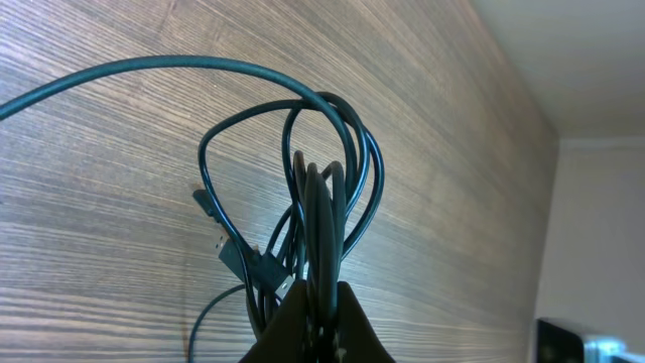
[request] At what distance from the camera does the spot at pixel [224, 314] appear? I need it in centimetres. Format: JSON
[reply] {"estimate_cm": 27.3}
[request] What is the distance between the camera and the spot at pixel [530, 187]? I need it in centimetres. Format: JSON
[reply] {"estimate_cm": 73.6}
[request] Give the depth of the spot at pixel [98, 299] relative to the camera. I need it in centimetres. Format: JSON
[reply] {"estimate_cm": 21.4}
